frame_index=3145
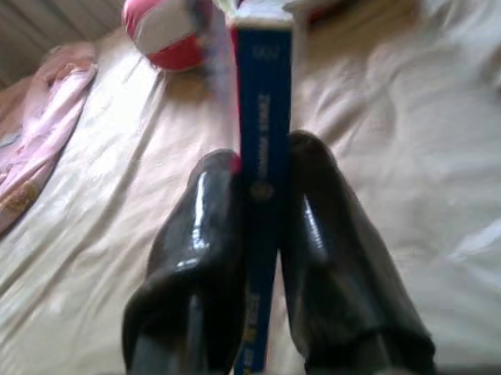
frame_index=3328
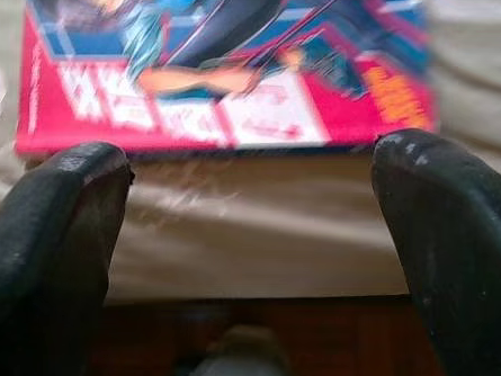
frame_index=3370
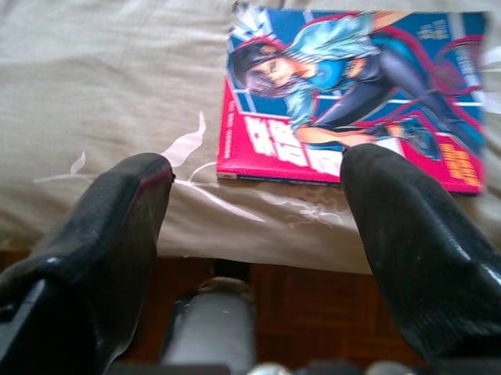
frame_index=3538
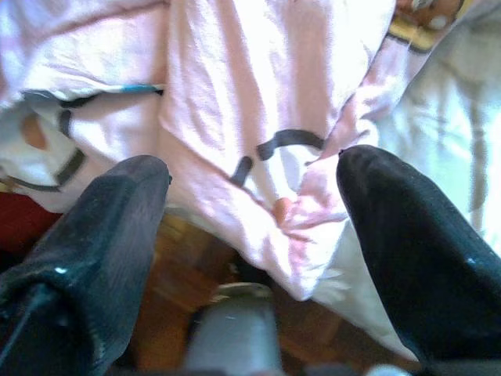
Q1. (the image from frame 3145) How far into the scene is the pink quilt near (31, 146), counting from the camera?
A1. That's 0.796 metres.

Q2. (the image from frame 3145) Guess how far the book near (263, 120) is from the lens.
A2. Around 0.068 metres.

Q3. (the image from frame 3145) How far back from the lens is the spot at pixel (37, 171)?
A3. Roughly 0.732 metres.

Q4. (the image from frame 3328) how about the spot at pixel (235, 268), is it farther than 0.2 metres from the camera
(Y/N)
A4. Y

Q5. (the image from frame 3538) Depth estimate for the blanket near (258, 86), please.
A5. It's about 0.200 metres away.

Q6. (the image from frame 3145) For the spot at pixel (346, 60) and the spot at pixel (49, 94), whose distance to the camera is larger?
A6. The spot at pixel (49, 94), I'd say.

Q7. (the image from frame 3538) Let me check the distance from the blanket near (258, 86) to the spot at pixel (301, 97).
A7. Around 0.030 metres, point to point.

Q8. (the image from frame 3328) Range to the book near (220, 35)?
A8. Depth: 0.237 metres.

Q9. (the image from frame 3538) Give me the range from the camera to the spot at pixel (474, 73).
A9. Close to 0.249 metres.

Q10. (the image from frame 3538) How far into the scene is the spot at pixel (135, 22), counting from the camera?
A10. The depth is 0.210 metres.

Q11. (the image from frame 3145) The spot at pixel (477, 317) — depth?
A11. About 0.230 metres.

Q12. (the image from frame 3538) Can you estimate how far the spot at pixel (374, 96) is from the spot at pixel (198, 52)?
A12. Somewhere around 0.130 metres.

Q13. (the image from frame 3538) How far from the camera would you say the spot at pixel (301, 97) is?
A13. About 0.206 metres.

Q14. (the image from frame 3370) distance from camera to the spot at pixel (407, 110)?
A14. I'd estimate 0.241 metres.

